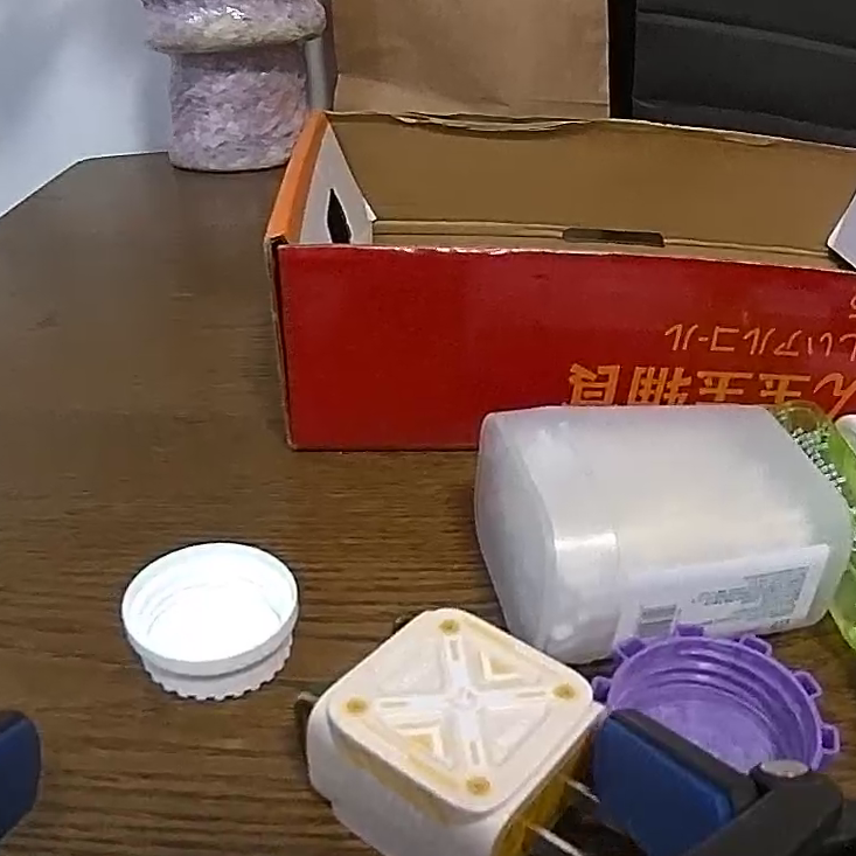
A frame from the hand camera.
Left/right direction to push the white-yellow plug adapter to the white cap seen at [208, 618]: left.
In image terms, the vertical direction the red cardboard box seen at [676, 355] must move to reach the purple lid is down.
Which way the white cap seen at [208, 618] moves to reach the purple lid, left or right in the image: right.
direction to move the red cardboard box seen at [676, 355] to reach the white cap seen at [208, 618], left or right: left
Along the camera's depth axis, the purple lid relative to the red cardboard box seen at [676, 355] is closer.
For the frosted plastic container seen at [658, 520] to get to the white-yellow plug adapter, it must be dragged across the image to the left.
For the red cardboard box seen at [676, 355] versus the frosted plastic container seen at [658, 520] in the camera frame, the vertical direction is up.
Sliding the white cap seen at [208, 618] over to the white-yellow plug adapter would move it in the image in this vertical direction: down.
